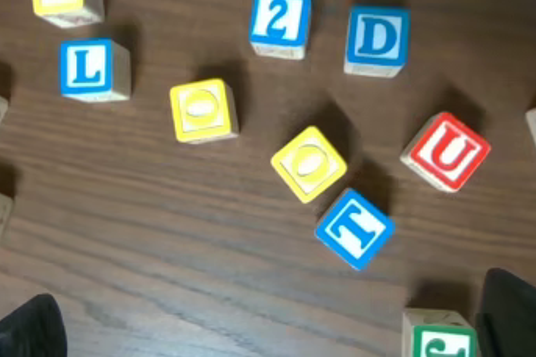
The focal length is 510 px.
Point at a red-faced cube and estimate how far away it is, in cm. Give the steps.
Position in the image: (446, 151)
Edges: (419, 131), (471, 173)
Apparent span = √((471 - 419)² + (173 - 131)²) = 67 px
Real span ≈ 3.3 cm
Distance = focal length · real span / apparent span = 510 · 3.3 / 67 = 25.1 cm
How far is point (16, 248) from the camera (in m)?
0.311
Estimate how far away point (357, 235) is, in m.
0.257
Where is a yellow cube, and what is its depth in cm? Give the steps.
Position in the image: (308, 162)
Edges: (286, 183), (332, 145)
Apparent span = √((332 - 286)² + (183 - 145)²) = 60 px
Real span ≈ 3.1 cm
Distance = focal length · real span / apparent span = 510 · 3.1 / 60 = 26.4 cm
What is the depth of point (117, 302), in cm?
30.1
